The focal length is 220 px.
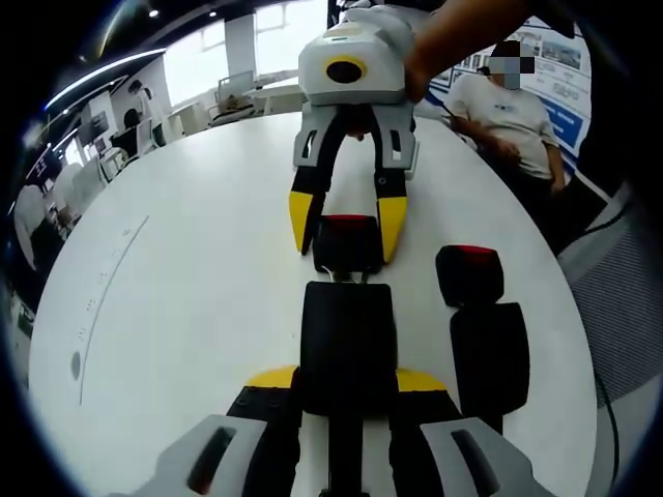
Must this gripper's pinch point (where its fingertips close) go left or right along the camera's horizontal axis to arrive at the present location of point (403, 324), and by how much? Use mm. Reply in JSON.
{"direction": "right", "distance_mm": 40}

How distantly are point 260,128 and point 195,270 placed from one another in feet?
1.366

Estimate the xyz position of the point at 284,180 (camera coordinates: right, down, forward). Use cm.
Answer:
(-7.2, -11.0, 25.8)

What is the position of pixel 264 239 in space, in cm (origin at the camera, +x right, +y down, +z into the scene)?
(-7.1, -2.5, 19.4)

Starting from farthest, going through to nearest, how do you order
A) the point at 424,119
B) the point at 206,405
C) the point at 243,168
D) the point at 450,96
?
the point at 450,96 > the point at 424,119 > the point at 243,168 > the point at 206,405

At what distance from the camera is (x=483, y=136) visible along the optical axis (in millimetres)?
691

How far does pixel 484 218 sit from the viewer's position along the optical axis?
217 mm

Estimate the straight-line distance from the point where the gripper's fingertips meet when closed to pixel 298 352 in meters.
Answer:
0.036

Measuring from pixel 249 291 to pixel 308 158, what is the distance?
118 mm

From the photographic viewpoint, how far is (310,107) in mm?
156

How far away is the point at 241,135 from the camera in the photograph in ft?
1.329

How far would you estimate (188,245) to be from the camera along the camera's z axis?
193mm

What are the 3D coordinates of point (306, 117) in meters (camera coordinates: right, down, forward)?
(-0.031, -0.132, 0.159)

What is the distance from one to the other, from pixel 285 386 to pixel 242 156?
36.9 centimetres

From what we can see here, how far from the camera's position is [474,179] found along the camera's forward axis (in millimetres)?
275

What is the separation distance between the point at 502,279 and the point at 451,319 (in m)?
0.056

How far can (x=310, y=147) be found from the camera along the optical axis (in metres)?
0.168

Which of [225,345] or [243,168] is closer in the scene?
[225,345]

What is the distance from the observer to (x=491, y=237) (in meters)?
0.199

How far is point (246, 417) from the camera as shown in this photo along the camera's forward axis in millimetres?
62

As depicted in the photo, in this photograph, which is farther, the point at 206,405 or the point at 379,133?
the point at 379,133

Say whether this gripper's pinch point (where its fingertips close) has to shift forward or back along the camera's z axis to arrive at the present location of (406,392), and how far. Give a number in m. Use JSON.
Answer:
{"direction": "back", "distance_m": 0.035}

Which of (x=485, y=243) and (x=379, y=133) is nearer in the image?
(x=379, y=133)

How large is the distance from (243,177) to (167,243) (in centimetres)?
14.0

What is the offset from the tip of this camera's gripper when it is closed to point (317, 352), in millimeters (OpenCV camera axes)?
(-15, -17, -15)

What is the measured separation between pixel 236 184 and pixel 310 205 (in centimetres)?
16.2

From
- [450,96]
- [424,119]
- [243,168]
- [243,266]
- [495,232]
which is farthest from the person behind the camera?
[450,96]
